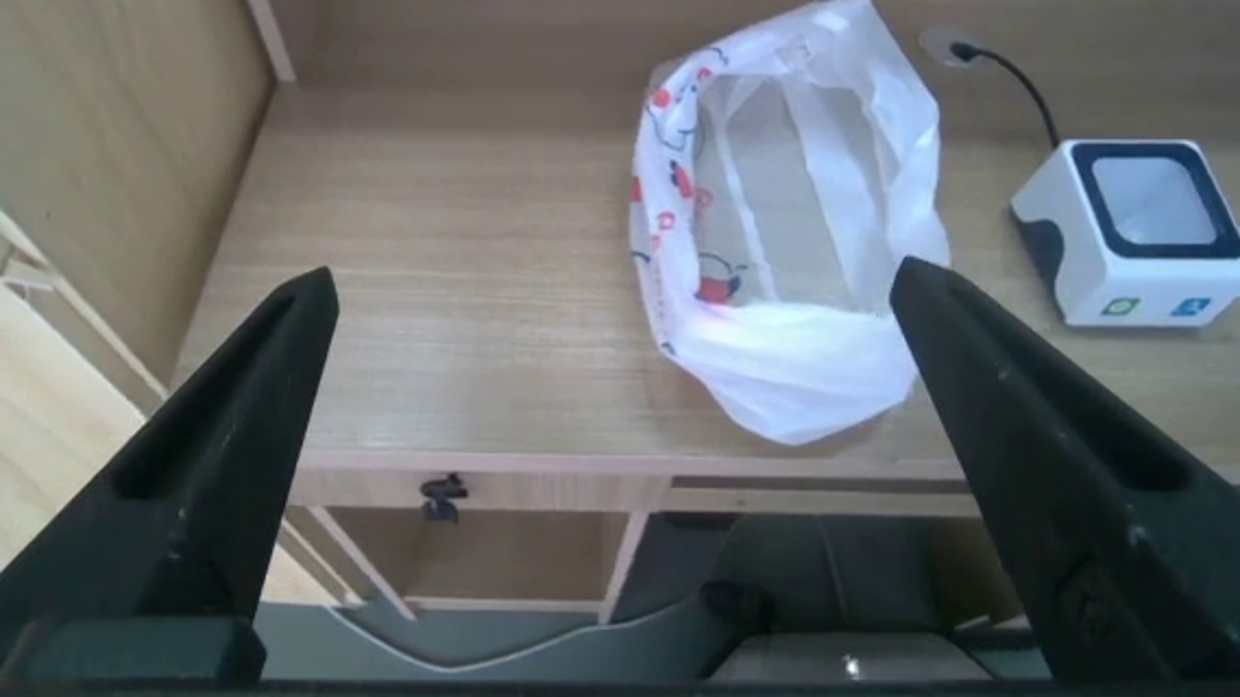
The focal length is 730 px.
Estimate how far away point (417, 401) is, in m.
0.44
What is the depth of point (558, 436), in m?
0.43
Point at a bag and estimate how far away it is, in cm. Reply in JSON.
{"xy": [785, 162], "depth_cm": 55.3}
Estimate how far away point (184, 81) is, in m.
0.49
